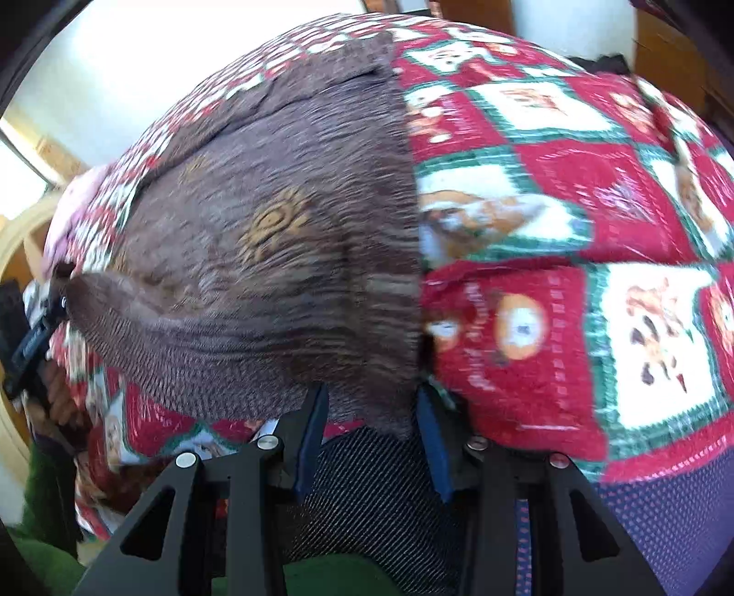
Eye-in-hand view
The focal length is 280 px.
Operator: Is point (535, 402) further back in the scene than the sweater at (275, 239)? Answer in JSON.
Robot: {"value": false}
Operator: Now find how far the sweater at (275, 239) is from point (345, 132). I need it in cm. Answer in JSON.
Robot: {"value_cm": 10.5}
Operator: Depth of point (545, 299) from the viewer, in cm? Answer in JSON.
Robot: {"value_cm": 8.4}
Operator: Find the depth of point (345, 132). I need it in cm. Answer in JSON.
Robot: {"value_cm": 17.7}
